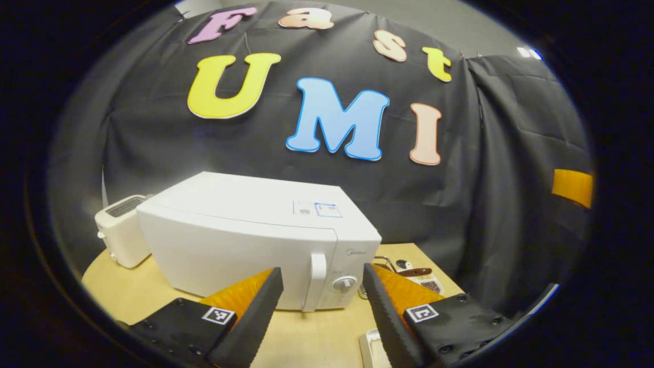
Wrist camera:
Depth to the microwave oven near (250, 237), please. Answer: That's 229 millimetres.
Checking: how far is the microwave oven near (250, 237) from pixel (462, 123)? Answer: They're about 1018 millimetres apart.
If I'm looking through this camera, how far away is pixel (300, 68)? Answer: About 532 millimetres from the camera.
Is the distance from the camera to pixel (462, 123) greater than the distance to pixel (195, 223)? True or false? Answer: true
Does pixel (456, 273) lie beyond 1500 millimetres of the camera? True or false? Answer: false
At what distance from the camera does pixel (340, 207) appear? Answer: Its depth is about 370 millimetres.
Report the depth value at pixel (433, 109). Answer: The depth is 657 millimetres.
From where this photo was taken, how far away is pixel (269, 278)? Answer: Approximately 120 millimetres.
